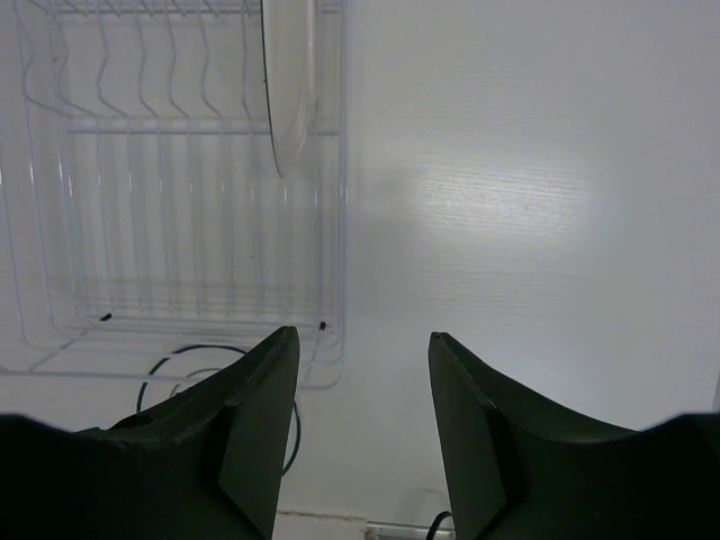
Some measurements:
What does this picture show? Two black gripper fingers reach over a white surface that holds a wire rack with a white plate standing in it, and a round dark-rimmed item lies partly hidden behind the left finger.
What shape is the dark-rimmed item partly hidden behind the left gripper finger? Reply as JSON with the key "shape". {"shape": "round"}
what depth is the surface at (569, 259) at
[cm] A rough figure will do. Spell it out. Forty-four centimetres.
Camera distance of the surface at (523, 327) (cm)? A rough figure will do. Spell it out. Forty-five centimetres.
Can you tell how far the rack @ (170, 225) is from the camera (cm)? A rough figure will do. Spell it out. Forty-five centimetres.
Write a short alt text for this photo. A gripper above a white table with a wire dish rack on it.
